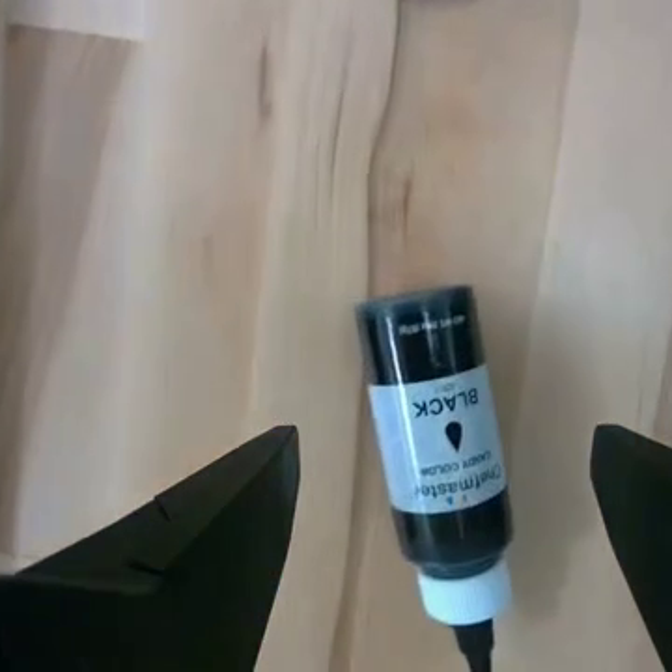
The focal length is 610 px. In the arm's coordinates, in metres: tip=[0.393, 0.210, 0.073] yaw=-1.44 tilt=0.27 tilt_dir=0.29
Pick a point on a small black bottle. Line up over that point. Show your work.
Small black bottle: at (441, 448)
Where the gripper would land: (440, 395)
Offset right in the picture ≈ 0.000 m
Offset up in the picture ≈ -0.014 m
Picture right, in the arm's axes = (cos(yaw), sin(yaw)) = (cos(-1.44), sin(-1.44)) = (0.130, -0.991)
Picture up, in the arm's axes = (-sin(yaw), cos(yaw)) = (0.991, 0.130)
Move = offset right · picture right + offset up · picture up = 0.000 · (0.130, -0.991) + (-0.014) · (0.991, 0.130) = (-0.014, -0.002) m
Target = tip + move = (0.393, 0.210) + (-0.014, -0.002) = (0.379, 0.208) m
Length of the move = √((-0.014)² + (-0.002)²) = 0.014 m
Lined up to begin with (within 0.02 m)? 0.014 < 0.02, so yes
